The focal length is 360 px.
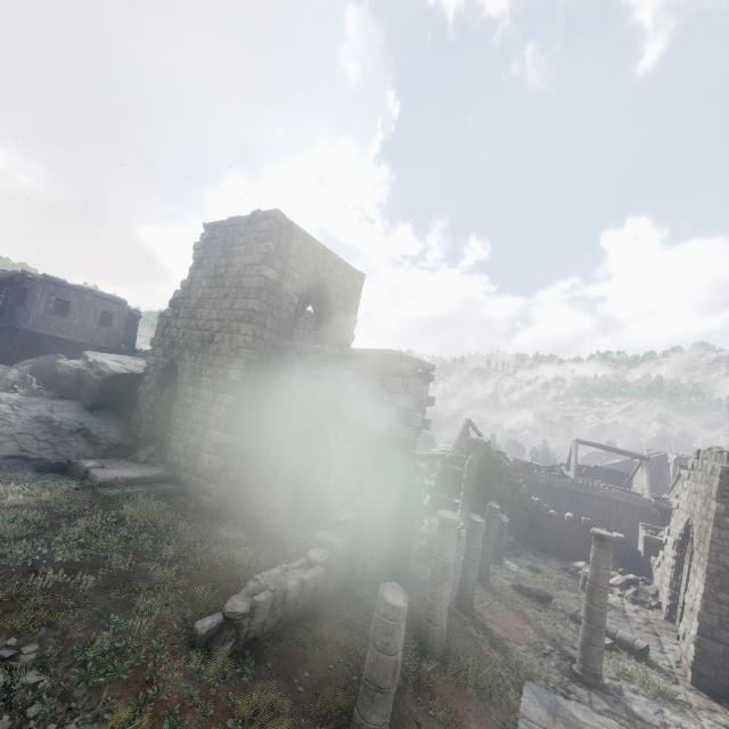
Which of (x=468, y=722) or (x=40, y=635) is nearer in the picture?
(x=40, y=635)

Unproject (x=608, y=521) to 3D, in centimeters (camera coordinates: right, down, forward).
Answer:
(1693, 1085, 2525)

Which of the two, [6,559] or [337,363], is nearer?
[6,559]

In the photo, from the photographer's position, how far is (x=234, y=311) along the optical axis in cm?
1296

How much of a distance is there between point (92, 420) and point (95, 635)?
34.0 feet

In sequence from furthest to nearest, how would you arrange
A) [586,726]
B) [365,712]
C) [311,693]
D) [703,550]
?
[703,550], [586,726], [311,693], [365,712]

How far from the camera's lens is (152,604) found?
22.6 ft

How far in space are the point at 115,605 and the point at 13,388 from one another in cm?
1200

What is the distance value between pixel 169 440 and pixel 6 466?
441 centimetres

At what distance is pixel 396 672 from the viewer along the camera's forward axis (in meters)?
5.82

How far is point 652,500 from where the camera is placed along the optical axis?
24438 mm

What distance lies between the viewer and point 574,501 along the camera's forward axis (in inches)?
1033

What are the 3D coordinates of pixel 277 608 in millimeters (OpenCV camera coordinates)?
(-1763, 4944, 7375)

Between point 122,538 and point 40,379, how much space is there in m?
12.7

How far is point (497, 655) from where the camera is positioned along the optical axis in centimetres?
965

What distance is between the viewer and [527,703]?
8.32 meters

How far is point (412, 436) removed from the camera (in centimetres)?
974

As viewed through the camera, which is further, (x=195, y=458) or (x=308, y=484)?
(x=308, y=484)

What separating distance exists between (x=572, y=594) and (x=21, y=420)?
2239 centimetres

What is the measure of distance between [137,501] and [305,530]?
5591mm

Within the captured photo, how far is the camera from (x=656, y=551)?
1884 centimetres

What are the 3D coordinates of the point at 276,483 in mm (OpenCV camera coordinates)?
(-2878, 3880, 11883)

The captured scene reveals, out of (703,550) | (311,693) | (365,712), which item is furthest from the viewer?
(703,550)
